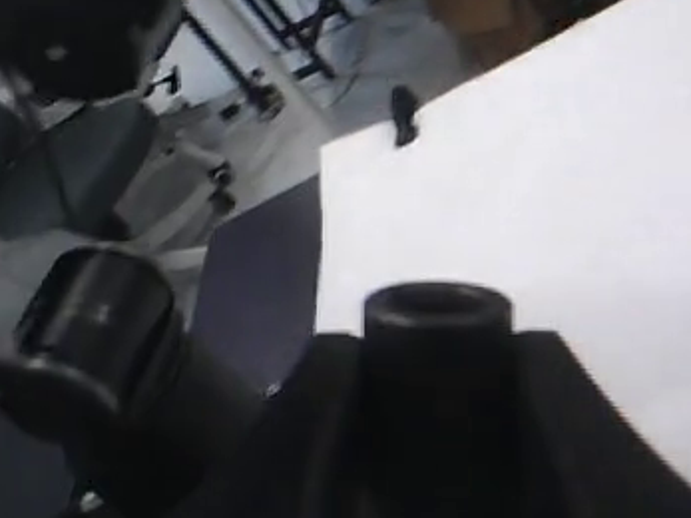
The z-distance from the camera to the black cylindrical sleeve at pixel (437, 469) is 10.6 cm.
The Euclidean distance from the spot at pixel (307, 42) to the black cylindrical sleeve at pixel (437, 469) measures 295.3 cm.
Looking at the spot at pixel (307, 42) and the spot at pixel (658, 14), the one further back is the spot at pixel (307, 42).
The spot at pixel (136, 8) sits 31.5 cm from the camera.
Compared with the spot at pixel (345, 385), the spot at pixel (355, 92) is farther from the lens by 260.2 cm.
